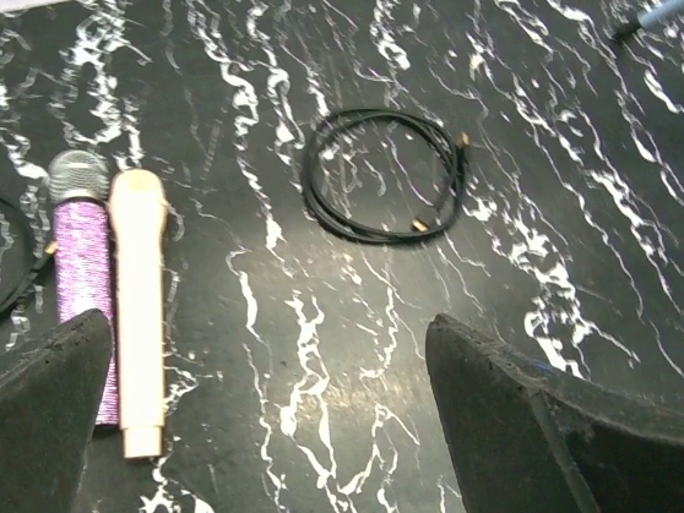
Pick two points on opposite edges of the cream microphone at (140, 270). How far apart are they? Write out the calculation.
Physical size ≈ 23.0 cm
Edges: (135, 169), (151, 455)
Size in the image = √((151 - 135)² + (455 - 169)²) = 286 px
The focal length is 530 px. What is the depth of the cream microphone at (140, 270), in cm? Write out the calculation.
Distance from the camera = focal length · physical size / size in the image = 530 · 23.0 / 286 = 42.6 cm
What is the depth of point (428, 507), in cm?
37.7
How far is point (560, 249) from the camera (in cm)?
46.5
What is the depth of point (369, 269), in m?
0.458
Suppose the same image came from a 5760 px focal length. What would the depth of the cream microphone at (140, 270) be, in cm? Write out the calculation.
Distance from the camera = focal length · physical size / size in the image = 5760 · 23.0 / 286 = 463.2 cm
